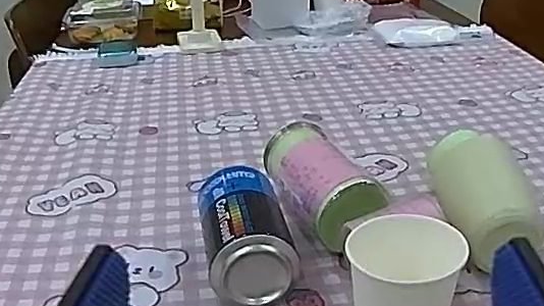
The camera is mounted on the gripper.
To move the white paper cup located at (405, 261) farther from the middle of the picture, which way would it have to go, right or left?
right

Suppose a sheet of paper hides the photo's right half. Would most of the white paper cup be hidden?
yes

